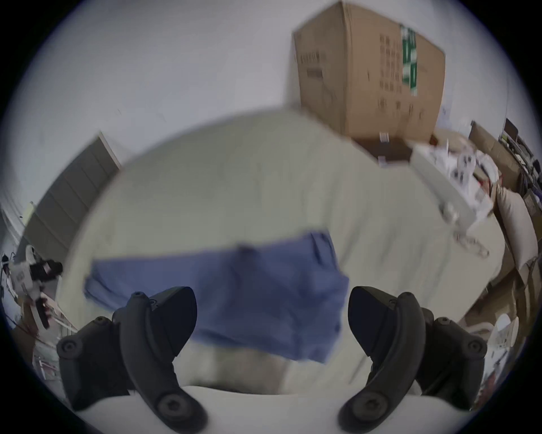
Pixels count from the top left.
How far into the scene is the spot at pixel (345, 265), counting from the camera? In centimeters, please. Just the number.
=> 22.9
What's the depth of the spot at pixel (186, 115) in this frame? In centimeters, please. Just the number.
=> 82.7
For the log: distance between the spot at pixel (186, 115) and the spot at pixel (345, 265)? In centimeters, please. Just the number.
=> 117.1
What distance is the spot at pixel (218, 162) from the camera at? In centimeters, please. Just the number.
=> 48.6
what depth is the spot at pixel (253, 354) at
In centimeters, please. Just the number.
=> 16.7
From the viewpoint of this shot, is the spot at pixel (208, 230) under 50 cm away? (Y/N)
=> Y
